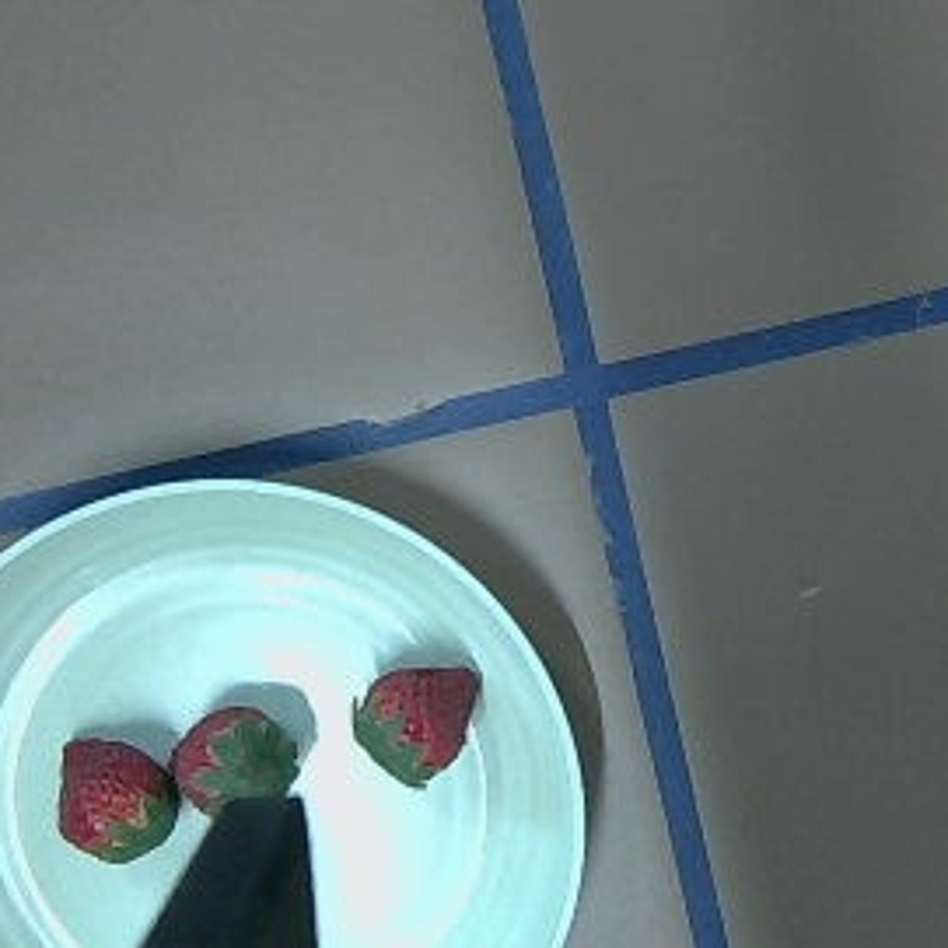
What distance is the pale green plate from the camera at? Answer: 466 millimeters
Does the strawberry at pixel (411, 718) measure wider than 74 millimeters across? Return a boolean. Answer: false
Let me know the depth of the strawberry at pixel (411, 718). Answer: 448 millimeters
